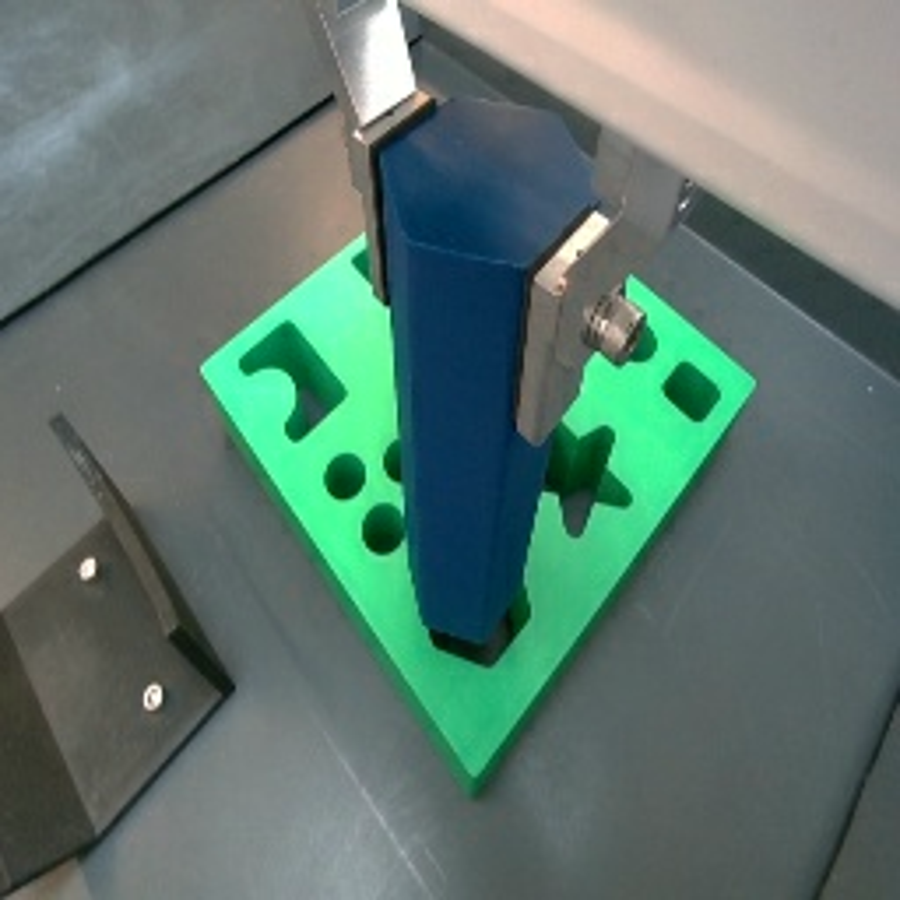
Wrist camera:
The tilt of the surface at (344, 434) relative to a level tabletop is 1 deg.
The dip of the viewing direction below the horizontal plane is 57 deg.
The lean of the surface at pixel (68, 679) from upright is 86 deg.
